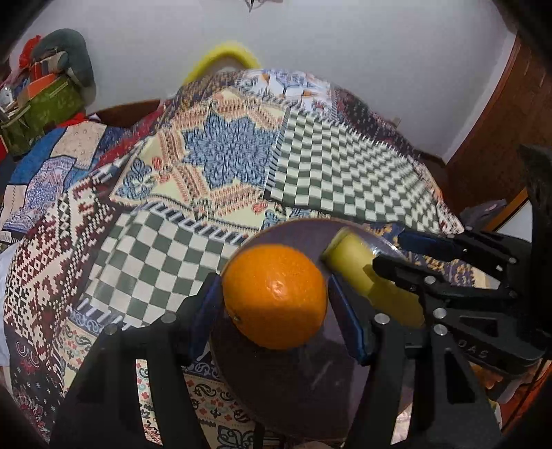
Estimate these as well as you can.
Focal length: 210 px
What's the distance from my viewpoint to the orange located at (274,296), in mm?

96 millimeters.

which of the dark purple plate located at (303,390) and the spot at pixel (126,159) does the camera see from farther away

The spot at pixel (126,159).

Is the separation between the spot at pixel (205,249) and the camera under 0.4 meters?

Yes.

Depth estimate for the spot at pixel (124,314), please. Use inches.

5 inches.

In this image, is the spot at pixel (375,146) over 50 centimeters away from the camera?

No.

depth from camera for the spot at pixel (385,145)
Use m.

0.35 meters.

